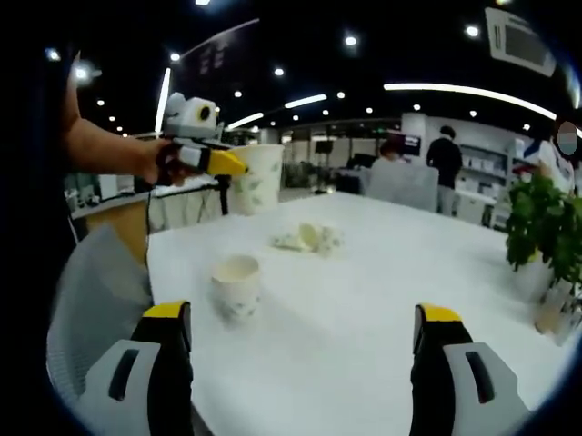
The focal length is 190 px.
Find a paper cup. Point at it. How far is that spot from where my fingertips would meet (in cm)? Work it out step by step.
Where the fingertips would meet: pixel (315, 299), depth ≈ 12.8 cm
Paper cup: pixel (255, 190), depth ≈ 21.6 cm
Ahead = object depth - fingertip depth = 21.6 - 12.8 = 8.8 cm
Right of the fingertips ≈ -6.2 cm
Down from the fingertips ≈ -9.0 cm
Total distance = sqrt(ahead^2 + right^2 + down^2) = sqrt(8.8^2 + (-6.2)^2 + (-9.0)^2) = 14.0 cm
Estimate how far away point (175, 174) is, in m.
0.252
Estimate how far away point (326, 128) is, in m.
5.223
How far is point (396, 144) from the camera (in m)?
2.570
